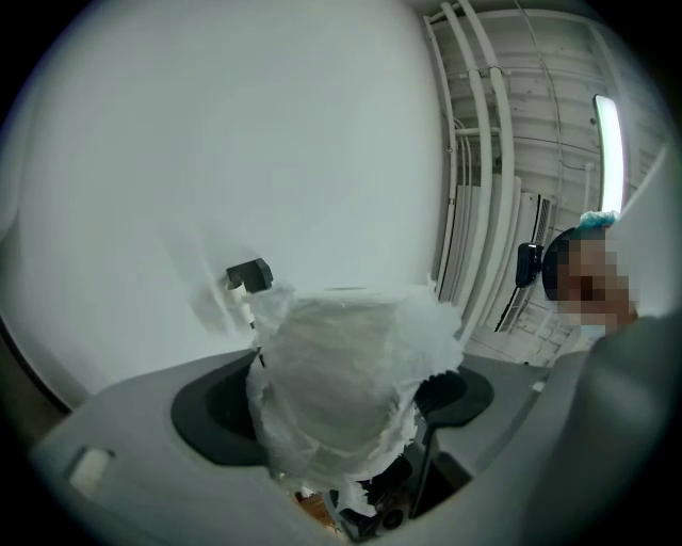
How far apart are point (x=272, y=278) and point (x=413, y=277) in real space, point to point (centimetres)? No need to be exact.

112 centimetres

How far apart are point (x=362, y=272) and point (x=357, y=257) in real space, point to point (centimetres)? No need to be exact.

10 centimetres

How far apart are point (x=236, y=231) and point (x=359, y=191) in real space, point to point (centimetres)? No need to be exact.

49 centimetres

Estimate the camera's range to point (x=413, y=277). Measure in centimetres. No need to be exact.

122 centimetres

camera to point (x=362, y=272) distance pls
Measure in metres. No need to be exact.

0.79 metres

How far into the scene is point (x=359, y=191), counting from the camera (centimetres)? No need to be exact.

62 centimetres

